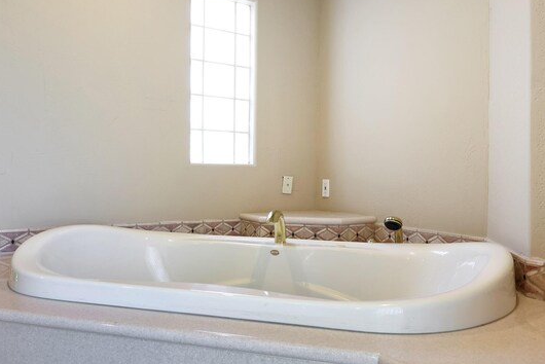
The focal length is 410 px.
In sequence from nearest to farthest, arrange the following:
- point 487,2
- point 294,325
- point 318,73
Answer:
point 294,325 < point 487,2 < point 318,73

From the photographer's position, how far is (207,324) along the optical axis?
103 cm

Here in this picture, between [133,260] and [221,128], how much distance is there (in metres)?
1.00

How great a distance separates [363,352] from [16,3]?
210 cm

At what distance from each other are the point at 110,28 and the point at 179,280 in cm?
134

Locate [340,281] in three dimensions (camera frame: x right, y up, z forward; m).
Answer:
(0.29, -0.42, 1.75)

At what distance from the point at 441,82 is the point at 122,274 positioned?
1757 mm

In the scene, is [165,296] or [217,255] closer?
[165,296]

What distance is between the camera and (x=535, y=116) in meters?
1.35

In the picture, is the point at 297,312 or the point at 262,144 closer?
the point at 297,312

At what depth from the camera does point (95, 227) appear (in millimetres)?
1895

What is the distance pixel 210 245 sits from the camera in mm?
1906

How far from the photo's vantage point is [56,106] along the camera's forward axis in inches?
78.2

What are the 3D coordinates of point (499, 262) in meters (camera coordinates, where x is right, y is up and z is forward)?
(0.69, -0.25, 1.24)

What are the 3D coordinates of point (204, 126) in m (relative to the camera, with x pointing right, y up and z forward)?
(-0.42, 0.33, 2.47)

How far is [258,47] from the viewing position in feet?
8.40

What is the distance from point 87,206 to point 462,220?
1832mm

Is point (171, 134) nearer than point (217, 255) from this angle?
No

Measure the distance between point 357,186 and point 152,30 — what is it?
4.80ft

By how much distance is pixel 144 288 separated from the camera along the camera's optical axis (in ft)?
3.81

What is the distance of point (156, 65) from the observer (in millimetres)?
2232

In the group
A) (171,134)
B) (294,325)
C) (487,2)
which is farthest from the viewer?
(171,134)

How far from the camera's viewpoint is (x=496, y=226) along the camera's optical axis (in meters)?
1.68
